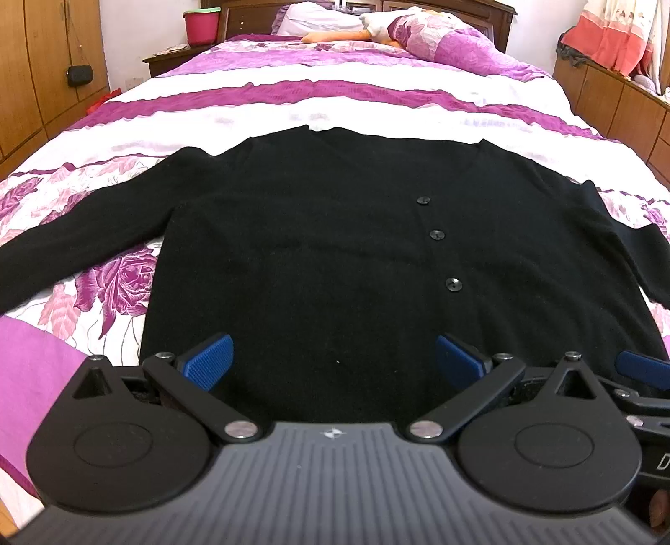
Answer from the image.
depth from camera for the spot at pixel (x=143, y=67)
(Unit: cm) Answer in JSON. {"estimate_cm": 170.2}
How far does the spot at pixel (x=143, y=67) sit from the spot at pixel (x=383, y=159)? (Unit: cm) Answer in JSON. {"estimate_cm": 245.0}
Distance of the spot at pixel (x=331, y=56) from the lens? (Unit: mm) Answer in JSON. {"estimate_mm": 916}
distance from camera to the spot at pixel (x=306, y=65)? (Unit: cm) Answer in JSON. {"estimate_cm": 78.6}
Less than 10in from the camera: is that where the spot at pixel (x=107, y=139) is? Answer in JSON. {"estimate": false}
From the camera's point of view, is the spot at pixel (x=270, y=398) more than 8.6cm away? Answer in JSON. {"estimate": true}
